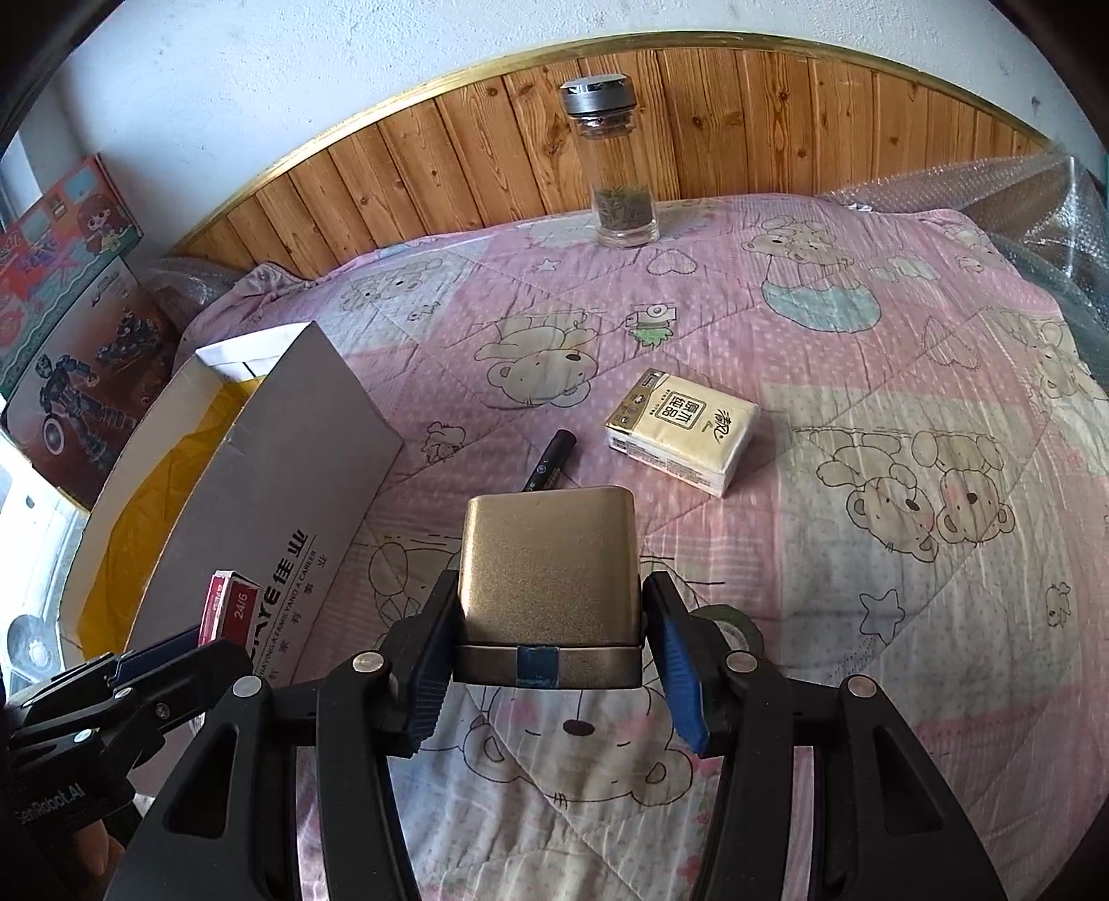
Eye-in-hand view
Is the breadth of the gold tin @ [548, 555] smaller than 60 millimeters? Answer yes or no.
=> yes
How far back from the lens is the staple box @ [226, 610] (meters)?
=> 0.10 meters
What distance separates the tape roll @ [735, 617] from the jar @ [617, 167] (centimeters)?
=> 39 centimeters
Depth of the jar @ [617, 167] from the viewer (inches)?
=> 13 inches
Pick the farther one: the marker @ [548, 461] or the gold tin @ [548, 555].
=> the marker
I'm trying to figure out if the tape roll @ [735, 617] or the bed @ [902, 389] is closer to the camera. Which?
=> the tape roll
